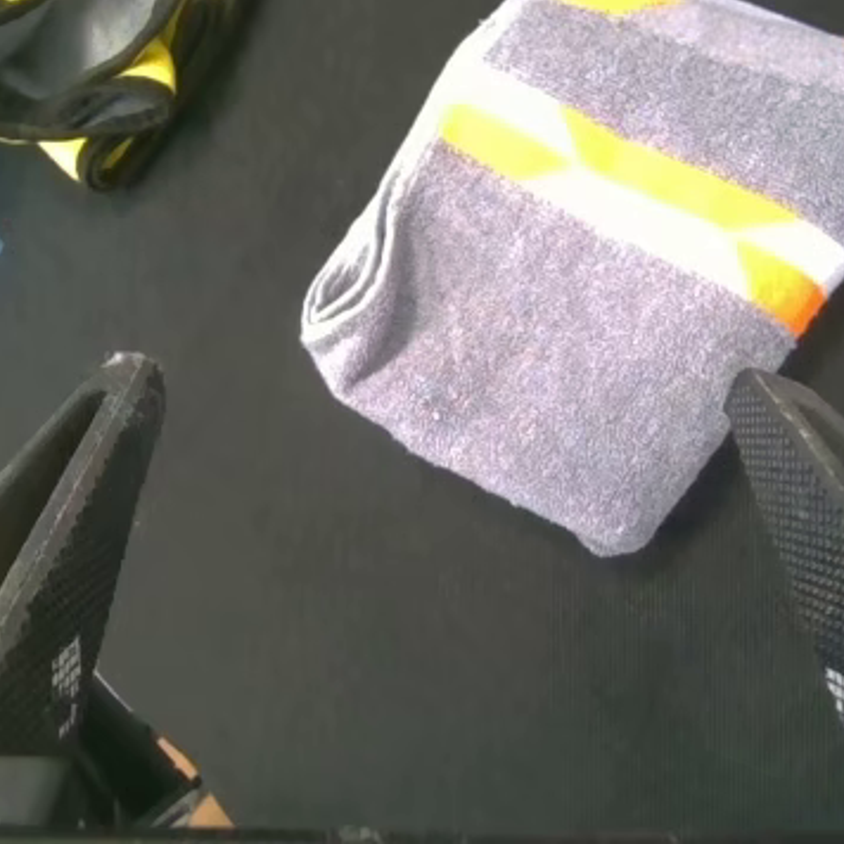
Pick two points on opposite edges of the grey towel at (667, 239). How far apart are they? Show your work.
Actual span ~ 16.4 cm
Opposite edges: (441, 78), (800, 333)
Apparent span = sqrt((800 - 441)**2 + (333 - 78)**2) = 440 px
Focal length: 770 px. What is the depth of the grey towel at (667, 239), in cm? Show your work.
Distance from the camera = focal length * actual span / apparent span = 770 * 16.4 / 440 = 28.7 cm
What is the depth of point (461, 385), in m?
0.286
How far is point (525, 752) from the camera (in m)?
0.335
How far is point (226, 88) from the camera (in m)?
0.387
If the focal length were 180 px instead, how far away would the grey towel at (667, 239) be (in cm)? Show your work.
Distance from the camera = focal length * actual span / apparent span = 180 * 16.4 / 440 = 6.7 cm
